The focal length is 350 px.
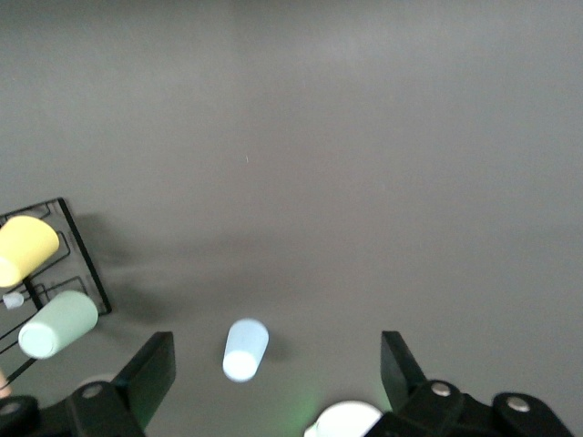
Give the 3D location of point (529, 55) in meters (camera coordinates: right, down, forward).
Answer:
(0.343, -0.239, 0.508)

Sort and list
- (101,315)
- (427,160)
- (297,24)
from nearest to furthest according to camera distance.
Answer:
(297,24)
(427,160)
(101,315)

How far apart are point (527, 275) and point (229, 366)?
1.749 ft

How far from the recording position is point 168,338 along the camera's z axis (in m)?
0.146

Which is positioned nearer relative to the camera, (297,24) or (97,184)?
(297,24)

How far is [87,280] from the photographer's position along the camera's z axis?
25.25 inches

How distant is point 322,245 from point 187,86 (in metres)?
0.334

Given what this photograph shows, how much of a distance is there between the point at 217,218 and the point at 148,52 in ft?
0.905

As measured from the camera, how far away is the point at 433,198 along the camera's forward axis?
0.574 metres

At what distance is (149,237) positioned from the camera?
61.3 cm

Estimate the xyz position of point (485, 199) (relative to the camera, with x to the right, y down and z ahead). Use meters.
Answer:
(0.313, -0.033, 0.571)

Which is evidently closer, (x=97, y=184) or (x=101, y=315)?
(x=97, y=184)

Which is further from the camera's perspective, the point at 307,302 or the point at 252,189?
the point at 307,302

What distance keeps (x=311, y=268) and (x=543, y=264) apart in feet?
1.301

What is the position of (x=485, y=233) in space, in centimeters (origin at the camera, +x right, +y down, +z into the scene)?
(32.0, 2.3, 58.7)

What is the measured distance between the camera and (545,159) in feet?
1.801

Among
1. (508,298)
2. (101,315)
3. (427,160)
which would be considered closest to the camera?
(427,160)

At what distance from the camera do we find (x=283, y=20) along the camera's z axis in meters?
0.508

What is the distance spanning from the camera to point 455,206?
1.889 ft

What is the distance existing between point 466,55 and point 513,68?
72mm

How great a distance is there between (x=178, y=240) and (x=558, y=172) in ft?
2.081

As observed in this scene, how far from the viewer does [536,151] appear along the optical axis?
546 millimetres

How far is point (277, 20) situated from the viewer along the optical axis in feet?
1.667
